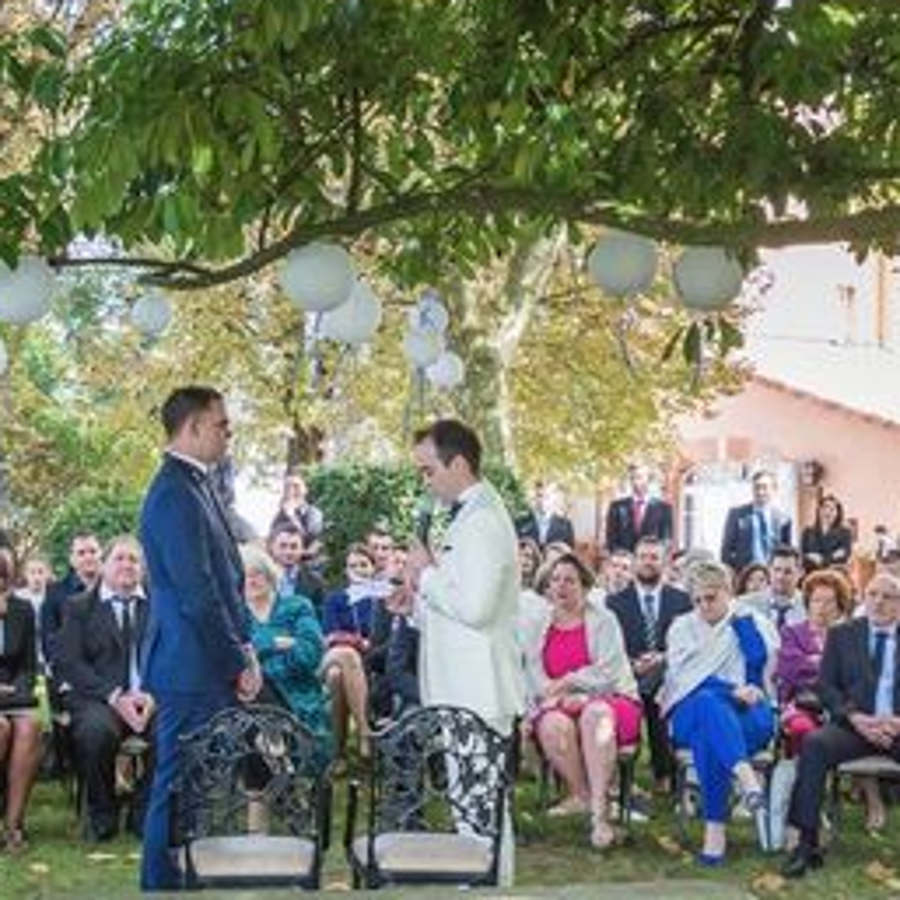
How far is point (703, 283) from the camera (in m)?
7.328
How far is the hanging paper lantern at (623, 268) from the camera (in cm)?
723.0
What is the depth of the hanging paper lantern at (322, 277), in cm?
754.3
